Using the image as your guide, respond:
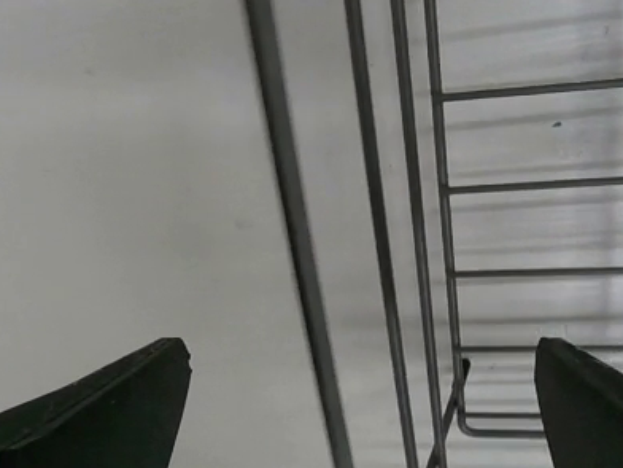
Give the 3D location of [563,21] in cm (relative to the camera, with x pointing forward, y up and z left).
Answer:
(19.4, 6.7, -8.0)

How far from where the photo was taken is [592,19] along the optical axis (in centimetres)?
19.1

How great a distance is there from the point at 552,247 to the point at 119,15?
175mm

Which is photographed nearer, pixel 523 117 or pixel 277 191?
pixel 523 117

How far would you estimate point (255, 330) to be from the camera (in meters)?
0.270

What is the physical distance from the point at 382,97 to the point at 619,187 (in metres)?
0.088

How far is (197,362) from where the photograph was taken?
0.284 meters

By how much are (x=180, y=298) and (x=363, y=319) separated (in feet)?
0.261

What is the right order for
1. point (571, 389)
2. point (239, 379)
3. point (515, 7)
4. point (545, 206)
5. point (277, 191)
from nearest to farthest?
point (571, 389)
point (515, 7)
point (545, 206)
point (277, 191)
point (239, 379)

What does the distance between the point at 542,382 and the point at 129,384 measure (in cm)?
8.7

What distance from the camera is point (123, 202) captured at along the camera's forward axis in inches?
10.24

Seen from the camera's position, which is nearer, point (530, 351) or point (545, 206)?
point (545, 206)

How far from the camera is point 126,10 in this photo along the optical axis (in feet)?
0.749

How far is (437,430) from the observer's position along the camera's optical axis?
26.2 cm

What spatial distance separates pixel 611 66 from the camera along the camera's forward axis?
19.5cm

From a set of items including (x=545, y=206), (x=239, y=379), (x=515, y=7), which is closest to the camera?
(x=515, y=7)

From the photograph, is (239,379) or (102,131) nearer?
(102,131)

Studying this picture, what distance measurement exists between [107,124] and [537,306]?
179mm

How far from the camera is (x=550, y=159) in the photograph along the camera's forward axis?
211 mm

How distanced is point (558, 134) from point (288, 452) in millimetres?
190

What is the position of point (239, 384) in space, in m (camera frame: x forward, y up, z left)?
(0.284, -0.069, 0.033)

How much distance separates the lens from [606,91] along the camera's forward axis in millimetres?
198

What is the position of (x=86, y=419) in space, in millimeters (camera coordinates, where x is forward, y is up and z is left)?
(103, -30, 36)
